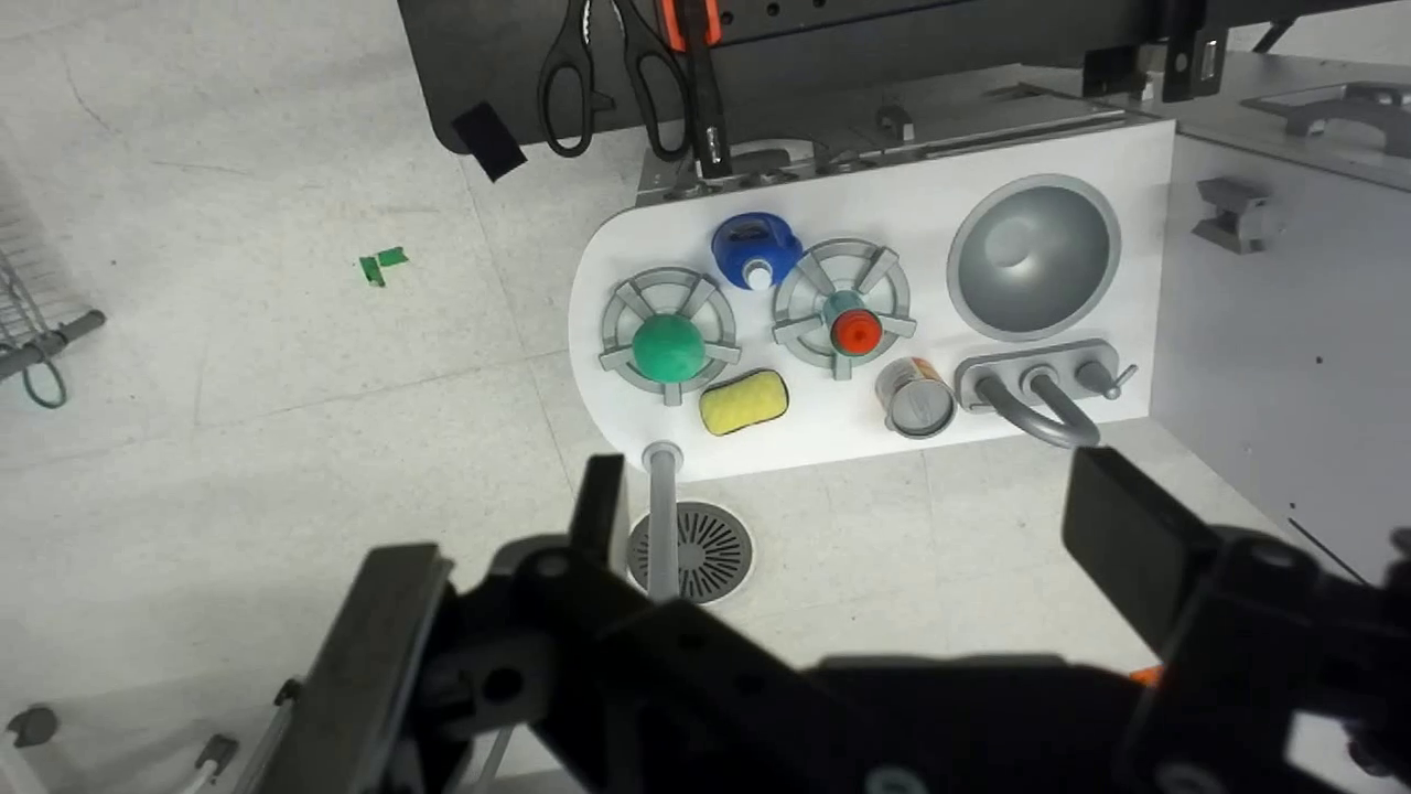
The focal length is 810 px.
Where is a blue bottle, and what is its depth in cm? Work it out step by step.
Location: (756, 251)
Edges: (724, 274), (787, 224)
Size in pixels = √((787 − 724)² + (274 − 224)²) = 80 px
Real size ≈ 7.9 cm
Depth = focal length × real size / size in pixels = 810 × 7.9 / 80 = 80.0 cm
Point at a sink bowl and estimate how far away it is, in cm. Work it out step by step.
Location: (1034, 257)
Edges: (949, 258), (1116, 258)
Size in pixels = 1116 − 949 = 167 px
Real size ≈ 16.8 cm
Depth = focal length × real size / size in pixels = 810 × 16.8 / 167 = 81.5 cm
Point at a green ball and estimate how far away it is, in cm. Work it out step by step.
Location: (668, 349)
Edges: (634, 366), (699, 331)
Size in pixels = √((699 − 634)² + (366 − 331)²) = 74 px
Real size ≈ 7.2 cm
Depth = focal length × real size / size in pixels = 810 × 7.2 / 74 = 78.8 cm
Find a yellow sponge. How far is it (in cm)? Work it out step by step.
Location: (744, 403)
Edges: (700, 416), (787, 387)
Size in pixels = √((787 − 700)² + (416 − 387)²) = 92 px
Real size ≈ 9.3 cm
Depth = focal length × real size / size in pixels = 810 × 9.3 / 92 = 81.9 cm
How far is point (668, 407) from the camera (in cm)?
83.9
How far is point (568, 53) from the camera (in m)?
0.49
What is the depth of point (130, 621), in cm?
164.8
